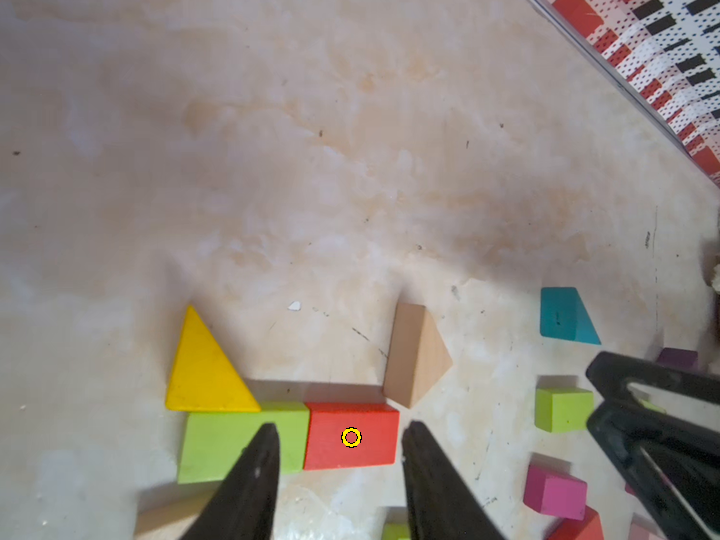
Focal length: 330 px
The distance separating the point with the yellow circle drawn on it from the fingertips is 10.0 cm.
